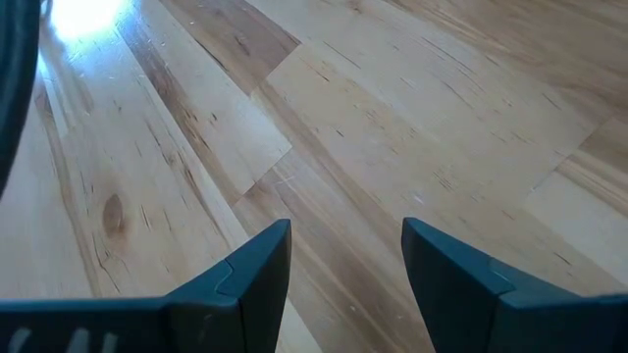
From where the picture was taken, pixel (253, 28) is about 20 cm away.
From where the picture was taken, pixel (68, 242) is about 20 cm away.
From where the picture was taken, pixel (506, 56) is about 13 cm away.
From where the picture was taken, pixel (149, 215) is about 18 cm away.
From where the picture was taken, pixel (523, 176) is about 11 cm away.
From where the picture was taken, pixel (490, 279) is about 6 cm away.
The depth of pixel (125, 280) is 17 cm.
